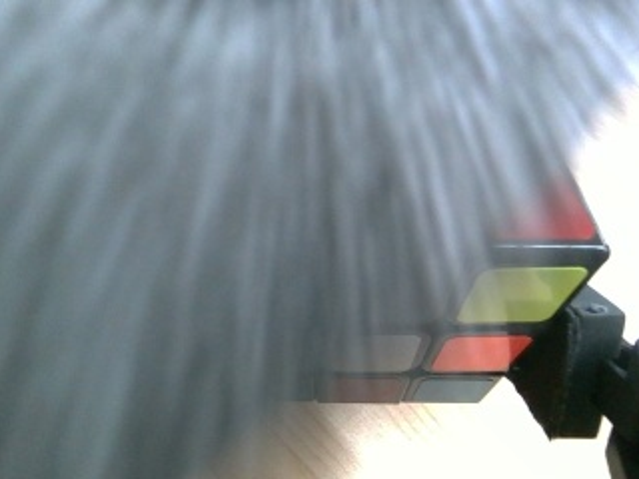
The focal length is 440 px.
> What's the distance to the spot at pixel 586,398 from the camera position? Answer in a sentence.
Measured from the camera, the spot at pixel 586,398 is 7.3cm away.
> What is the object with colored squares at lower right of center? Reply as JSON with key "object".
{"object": "puzzle cube"}
> Give the depth of the spot at pixel 502,278 relative to the camera. Answer in a sentence.
The spot at pixel 502,278 appears at a camera distance of 6.7cm.
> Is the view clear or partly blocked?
The view is partly blocked by something blurry and grey.
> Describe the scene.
A blurry grey, streaky, fibrous-looking thing fills much of the view from the top and left. Behind it, part of a black-framed cube with colored stickers shows near a black gripper part at the right edge. Below is a pale, brightly lit surface with a light wood look.
> what depth is the spot at pixel 536,310 at
Answer in a sentence.
The range from the camera to the spot at pixel 536,310 is 7.3cm.
